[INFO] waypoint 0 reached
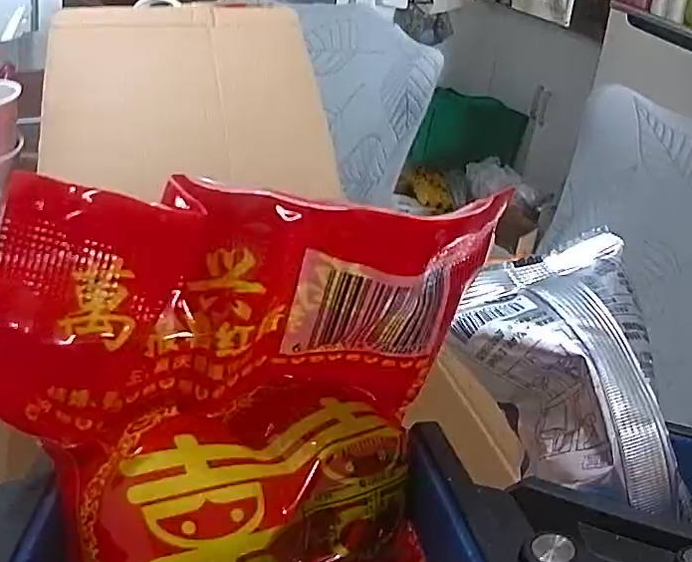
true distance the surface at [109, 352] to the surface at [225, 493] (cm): 2.6
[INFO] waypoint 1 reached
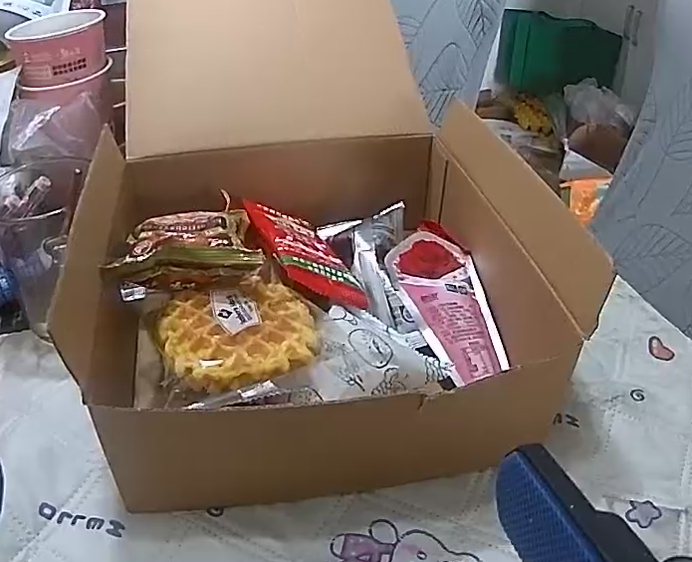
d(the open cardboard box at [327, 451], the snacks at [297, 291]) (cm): 10.5
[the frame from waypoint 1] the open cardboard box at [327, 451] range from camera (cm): 27.3
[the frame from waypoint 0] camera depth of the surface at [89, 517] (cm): 8.0
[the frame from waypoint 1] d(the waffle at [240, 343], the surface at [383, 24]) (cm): 31.8
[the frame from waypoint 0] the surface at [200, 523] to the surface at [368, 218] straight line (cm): 5.1
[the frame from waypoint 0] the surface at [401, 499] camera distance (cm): 10.5
